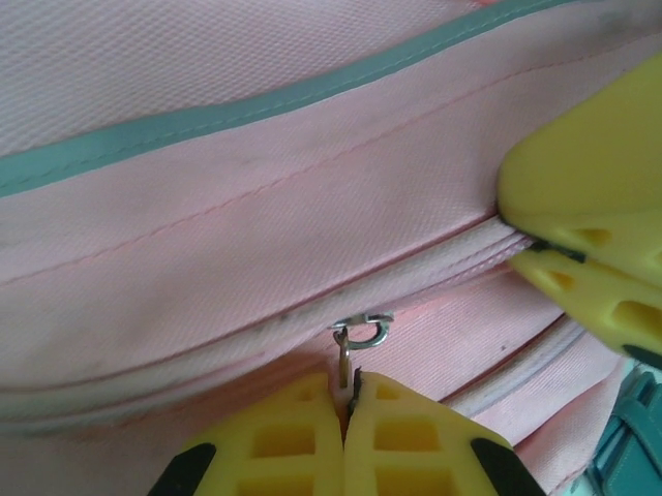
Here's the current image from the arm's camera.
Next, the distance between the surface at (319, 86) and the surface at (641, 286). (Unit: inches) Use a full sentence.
distance from the surface at (319, 86) to the surface at (641, 286) is roughly 3.7 inches
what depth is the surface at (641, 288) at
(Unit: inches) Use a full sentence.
From where the picture was taken, the surface at (641, 288) is about 2.5 inches away.
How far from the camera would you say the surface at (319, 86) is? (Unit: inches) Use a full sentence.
The surface at (319, 86) has a depth from the camera of 4.7 inches.
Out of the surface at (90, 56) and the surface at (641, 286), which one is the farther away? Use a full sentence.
Of the surface at (90, 56) and the surface at (641, 286), the one sitting further away is the surface at (90, 56).
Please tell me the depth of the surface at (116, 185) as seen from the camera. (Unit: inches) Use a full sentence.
The camera sees the surface at (116, 185) at a depth of 4.1 inches.
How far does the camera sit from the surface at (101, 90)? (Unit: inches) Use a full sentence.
The camera sees the surface at (101, 90) at a depth of 3.8 inches.
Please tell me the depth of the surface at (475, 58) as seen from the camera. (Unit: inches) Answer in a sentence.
The distance from the camera to the surface at (475, 58) comes out to 5.2 inches.
